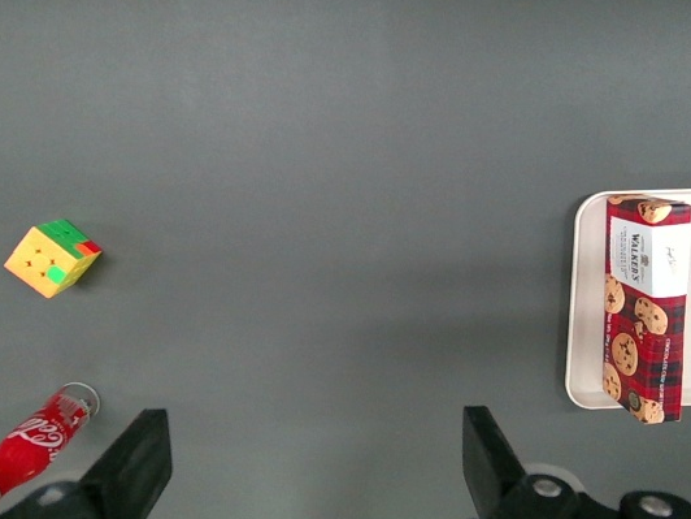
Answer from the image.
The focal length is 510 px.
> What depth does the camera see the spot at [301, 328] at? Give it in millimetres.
I'd estimate 601mm.
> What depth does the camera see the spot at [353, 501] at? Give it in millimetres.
I'd estimate 654mm.
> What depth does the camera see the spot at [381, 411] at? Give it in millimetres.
I'd estimate 626mm.
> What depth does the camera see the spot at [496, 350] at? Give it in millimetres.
I'd estimate 608mm.
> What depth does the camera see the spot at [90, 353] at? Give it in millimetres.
I'd estimate 608mm.
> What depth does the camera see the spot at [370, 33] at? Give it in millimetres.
I'd estimate 527mm.
